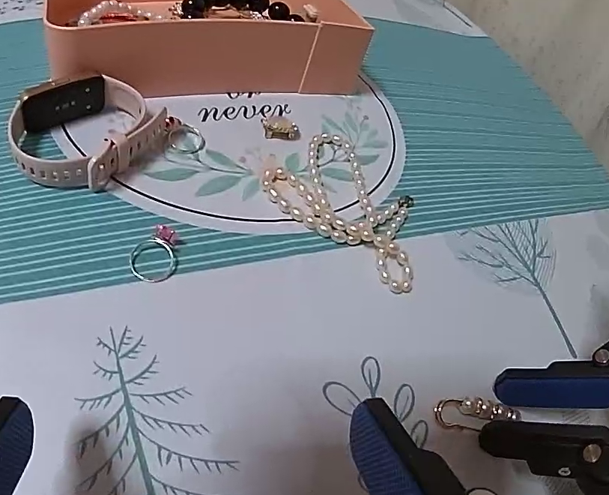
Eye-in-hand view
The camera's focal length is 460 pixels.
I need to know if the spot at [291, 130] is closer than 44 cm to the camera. Yes.
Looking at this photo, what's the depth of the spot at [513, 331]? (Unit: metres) 0.208 m.
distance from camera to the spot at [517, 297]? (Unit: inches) 8.8 in.
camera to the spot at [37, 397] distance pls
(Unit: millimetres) 125 mm.
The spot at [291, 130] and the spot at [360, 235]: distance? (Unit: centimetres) 7.0 cm.
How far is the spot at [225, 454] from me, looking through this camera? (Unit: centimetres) 13.6 cm.
